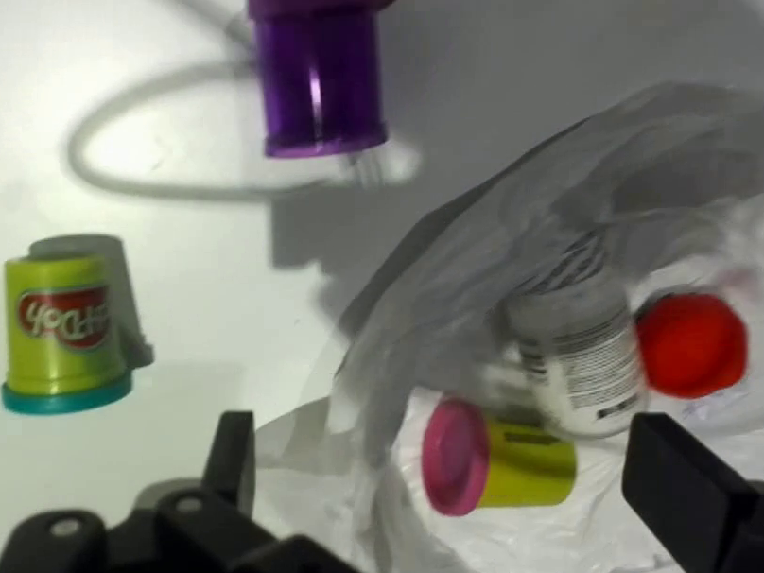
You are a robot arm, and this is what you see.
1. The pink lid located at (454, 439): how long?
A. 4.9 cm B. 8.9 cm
A
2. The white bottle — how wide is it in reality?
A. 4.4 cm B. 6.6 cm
A
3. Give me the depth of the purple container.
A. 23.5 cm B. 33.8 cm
A
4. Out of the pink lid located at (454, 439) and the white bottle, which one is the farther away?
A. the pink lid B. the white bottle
A
